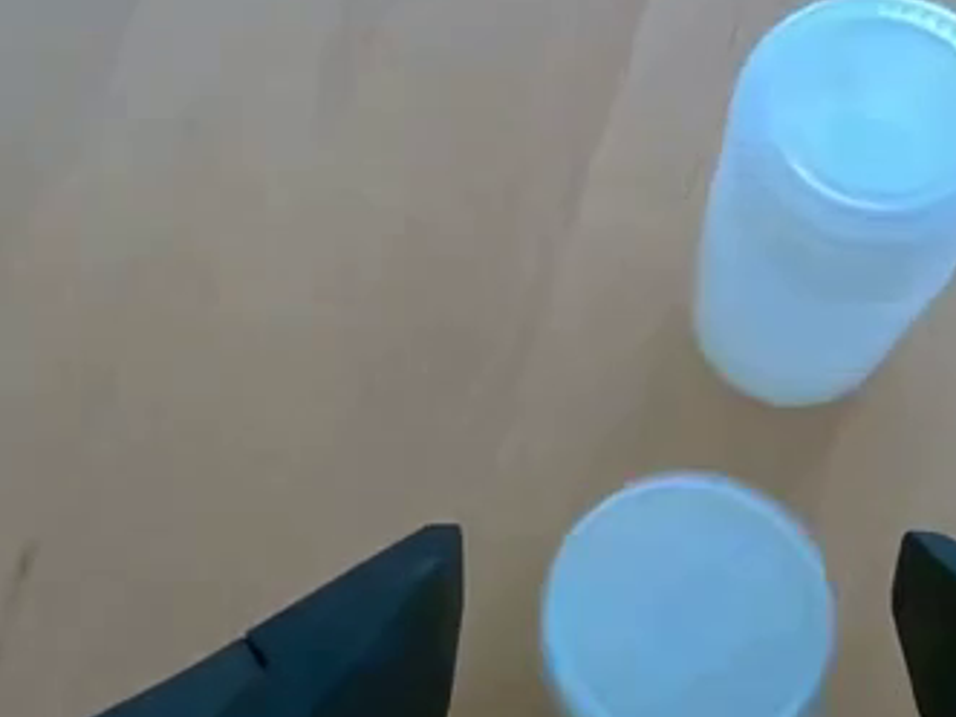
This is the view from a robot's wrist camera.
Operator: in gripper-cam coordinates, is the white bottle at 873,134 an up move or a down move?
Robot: up
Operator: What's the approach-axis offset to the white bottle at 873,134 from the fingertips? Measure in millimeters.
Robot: 6
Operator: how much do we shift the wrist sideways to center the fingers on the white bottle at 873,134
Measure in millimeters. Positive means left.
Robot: -19
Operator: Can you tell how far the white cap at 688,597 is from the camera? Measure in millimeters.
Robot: 86
